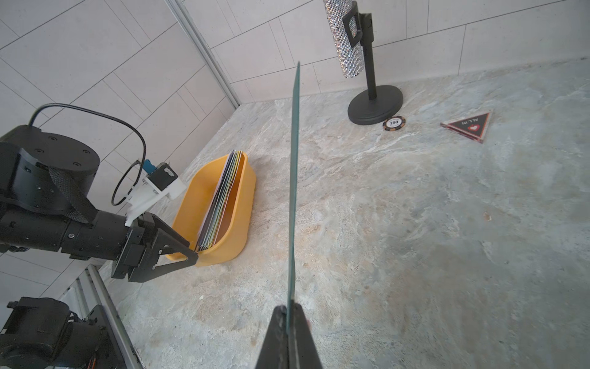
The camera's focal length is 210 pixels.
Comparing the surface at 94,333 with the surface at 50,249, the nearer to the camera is the surface at 50,249.
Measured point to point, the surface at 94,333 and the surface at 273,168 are 47 cm apart.
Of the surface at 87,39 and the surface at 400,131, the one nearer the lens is the surface at 400,131.
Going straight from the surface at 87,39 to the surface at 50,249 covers 61 cm.
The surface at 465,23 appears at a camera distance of 36 cm.
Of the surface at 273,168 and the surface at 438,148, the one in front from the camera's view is the surface at 438,148.
